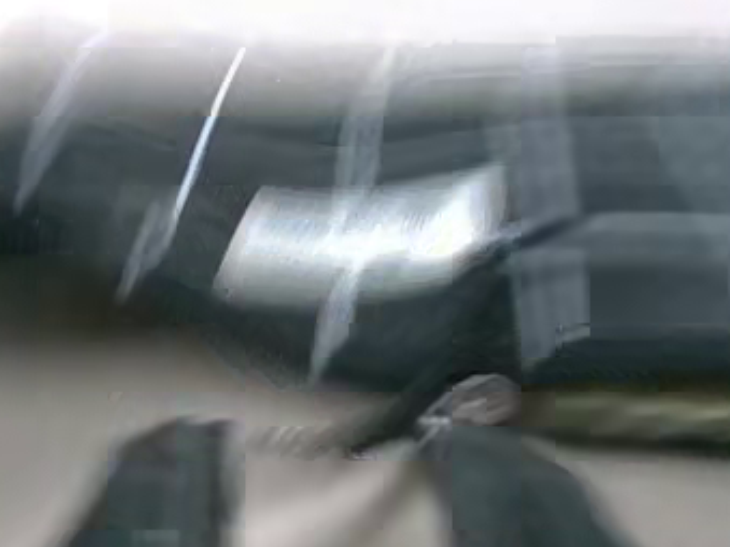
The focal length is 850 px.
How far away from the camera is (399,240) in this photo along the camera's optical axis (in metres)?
0.173

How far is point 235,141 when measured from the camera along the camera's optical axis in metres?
0.199

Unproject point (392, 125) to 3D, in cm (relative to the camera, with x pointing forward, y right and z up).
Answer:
(20.5, 0.6, 3.4)

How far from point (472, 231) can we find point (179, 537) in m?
0.117

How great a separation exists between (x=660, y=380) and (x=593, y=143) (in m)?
0.068

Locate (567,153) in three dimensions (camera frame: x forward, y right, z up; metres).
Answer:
(0.193, 0.042, 0.025)

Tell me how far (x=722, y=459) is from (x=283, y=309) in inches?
3.03

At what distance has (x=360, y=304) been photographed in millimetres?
160

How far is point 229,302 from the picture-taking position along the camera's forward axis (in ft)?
0.530

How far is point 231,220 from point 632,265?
7.7 centimetres

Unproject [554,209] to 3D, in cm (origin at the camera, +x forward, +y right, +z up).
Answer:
(17.7, 3.7, 1.2)

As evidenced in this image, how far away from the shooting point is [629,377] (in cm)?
14.5

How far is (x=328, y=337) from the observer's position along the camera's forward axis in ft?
0.508

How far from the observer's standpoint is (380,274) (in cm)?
16.6

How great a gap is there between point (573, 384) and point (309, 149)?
0.084m

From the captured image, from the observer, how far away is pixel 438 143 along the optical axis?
0.199 meters

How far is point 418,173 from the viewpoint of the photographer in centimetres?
19.0
